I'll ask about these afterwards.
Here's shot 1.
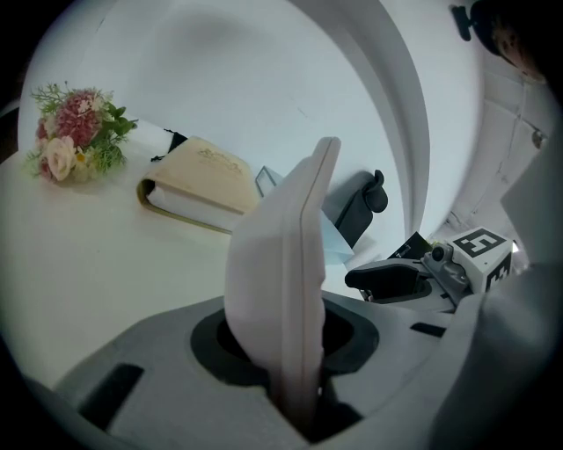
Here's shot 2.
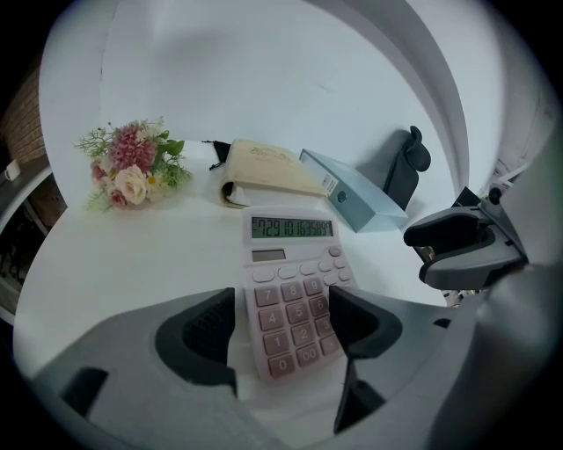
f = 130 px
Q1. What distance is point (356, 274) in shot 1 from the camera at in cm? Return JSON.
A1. {"value_cm": 15.0}

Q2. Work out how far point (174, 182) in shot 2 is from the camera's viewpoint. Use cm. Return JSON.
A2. {"value_cm": 16.5}

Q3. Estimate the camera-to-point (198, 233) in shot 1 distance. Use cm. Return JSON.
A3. {"value_cm": 15.4}

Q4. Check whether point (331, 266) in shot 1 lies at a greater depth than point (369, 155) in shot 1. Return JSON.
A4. {"value": false}

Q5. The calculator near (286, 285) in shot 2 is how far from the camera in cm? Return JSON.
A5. {"value_cm": 9.4}

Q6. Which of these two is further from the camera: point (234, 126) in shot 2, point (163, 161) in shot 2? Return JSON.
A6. {"value": "point (234, 126) in shot 2"}

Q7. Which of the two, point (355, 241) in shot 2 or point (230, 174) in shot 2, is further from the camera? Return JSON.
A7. {"value": "point (355, 241) in shot 2"}

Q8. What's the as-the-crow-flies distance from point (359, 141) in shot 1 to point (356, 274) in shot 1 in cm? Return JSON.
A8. {"value_cm": 62.9}

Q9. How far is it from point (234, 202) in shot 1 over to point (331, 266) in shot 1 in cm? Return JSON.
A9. {"value_cm": 29.1}

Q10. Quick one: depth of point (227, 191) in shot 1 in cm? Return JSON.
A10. {"value_cm": 17.7}

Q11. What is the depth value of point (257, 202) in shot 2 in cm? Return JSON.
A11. {"value_cm": 19.0}

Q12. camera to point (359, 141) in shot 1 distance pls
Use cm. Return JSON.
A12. {"value_cm": 50.5}

